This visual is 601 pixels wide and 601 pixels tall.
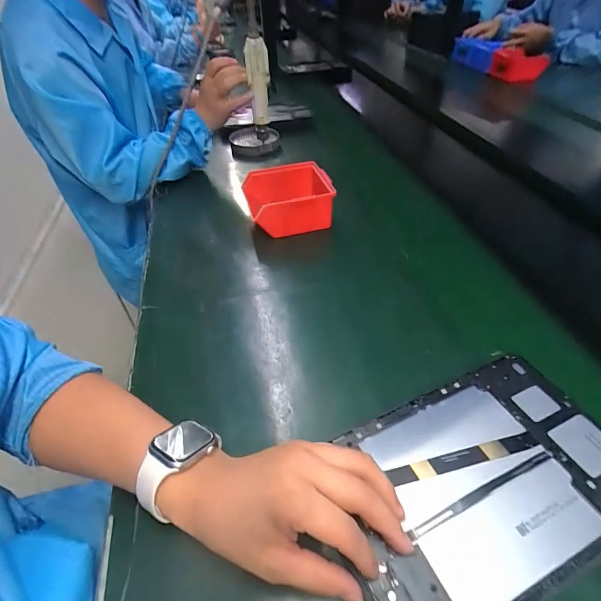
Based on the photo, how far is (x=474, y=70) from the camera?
1.210 metres

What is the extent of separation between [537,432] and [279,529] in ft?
0.769

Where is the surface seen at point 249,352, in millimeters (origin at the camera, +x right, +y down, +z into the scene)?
(-60, 61, 425)

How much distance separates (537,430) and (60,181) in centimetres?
94.6

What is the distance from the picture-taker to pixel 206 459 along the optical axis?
0.284m

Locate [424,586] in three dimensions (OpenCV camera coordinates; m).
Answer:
(0.082, 0.189, 0.241)

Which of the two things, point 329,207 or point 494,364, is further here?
point 329,207

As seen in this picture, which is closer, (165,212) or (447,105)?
(165,212)

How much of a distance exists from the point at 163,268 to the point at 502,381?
456 millimetres

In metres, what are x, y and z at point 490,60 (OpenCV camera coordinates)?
(0.608, -0.770, 1.177)

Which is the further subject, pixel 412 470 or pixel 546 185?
pixel 546 185

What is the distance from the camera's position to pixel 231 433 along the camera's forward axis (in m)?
0.361

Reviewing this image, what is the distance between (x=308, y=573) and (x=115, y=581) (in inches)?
6.01

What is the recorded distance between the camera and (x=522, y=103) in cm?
130.0

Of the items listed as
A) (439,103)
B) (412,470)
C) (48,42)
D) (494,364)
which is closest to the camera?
(412,470)

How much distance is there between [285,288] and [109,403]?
0.255 metres

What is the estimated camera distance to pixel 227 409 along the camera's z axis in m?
0.381

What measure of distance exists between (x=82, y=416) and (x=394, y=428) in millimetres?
267

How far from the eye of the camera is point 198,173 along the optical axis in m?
0.776

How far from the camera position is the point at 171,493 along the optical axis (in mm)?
265

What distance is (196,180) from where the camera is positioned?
774 mm

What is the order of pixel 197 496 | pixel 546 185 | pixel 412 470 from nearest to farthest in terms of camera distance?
pixel 197 496, pixel 412 470, pixel 546 185

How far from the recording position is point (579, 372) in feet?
1.550
